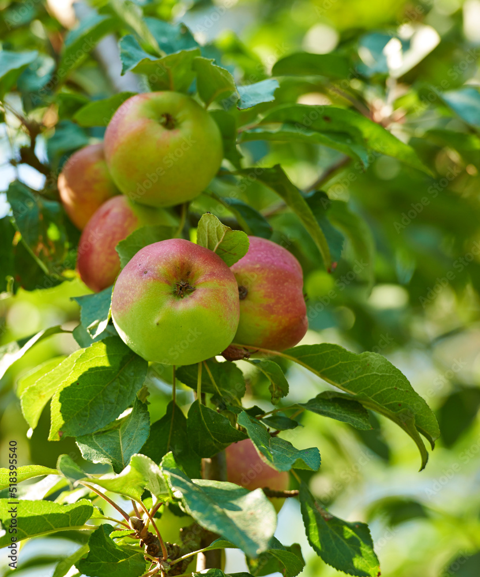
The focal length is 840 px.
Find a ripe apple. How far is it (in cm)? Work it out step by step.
Position in the image: (175, 303)
Endpoints: (115, 283), (237, 323)
Size in pixels = √((237 − 115)² + (323 − 283)²) = 128 px
True size ≈ 6.7 cm
Depth = focal length × true size / size in pixels = 840 × 6.7 / 128 = 44.0 cm
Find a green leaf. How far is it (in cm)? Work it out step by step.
Position in the image: (336, 132)
Endpoints: (263, 116), (430, 170)
Size in pixels = √((430 − 263)² + (170 − 116)²) = 176 px
True size ≈ 11.5 cm
Depth = focal length × true size / size in pixels = 840 × 11.5 / 176 = 54.9 cm
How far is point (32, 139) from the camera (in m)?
0.642
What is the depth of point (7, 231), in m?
0.612
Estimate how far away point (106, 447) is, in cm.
44.8
